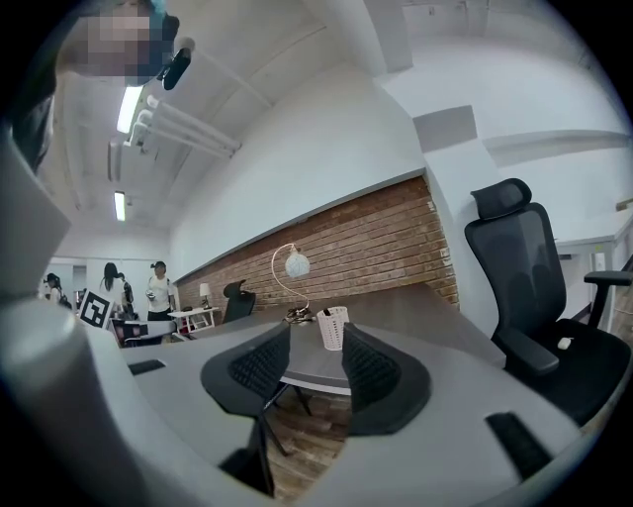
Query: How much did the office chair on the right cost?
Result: Can't tell from the photo.
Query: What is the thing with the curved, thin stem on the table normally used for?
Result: Lighting up the table.
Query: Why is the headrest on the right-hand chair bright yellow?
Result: It isn't yellow; it's black.
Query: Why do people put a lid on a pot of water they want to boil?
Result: It traps heat, so it boils faster.
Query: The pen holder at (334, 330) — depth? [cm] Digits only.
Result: 36.3
